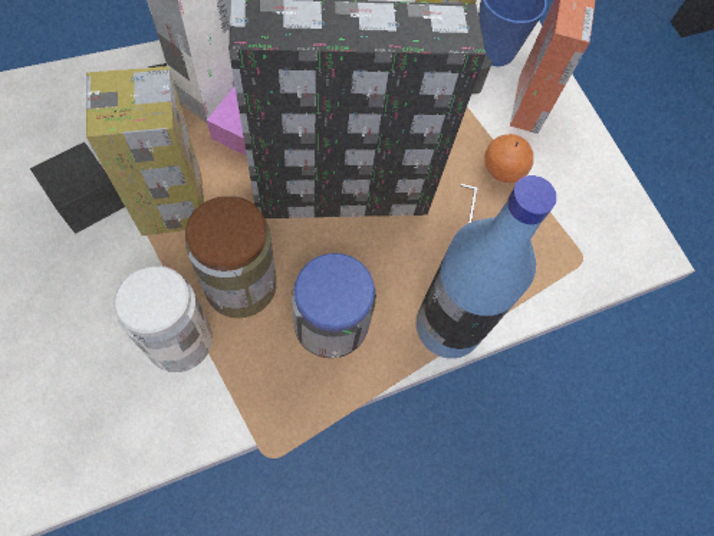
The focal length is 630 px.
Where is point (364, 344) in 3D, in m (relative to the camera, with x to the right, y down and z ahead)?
(0.009, 0.080, 0.684)

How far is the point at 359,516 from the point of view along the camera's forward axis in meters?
1.250

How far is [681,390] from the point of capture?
1377 millimetres

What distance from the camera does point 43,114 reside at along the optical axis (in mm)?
766

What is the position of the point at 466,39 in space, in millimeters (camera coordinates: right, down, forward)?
(87, -183, 486)

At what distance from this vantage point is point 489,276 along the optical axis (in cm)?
49.4

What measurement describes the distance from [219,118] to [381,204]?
0.701 feet

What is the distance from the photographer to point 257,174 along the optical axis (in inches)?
25.14

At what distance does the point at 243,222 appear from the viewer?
1.871ft

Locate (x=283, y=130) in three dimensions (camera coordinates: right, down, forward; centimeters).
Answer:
(-6.6, -12.5, 56.8)

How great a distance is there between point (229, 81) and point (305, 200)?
0.597 feet

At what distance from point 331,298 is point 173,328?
5.42 inches

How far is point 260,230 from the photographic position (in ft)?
1.864

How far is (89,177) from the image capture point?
674 mm

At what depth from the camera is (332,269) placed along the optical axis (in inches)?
23.65

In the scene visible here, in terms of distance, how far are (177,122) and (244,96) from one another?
89 millimetres
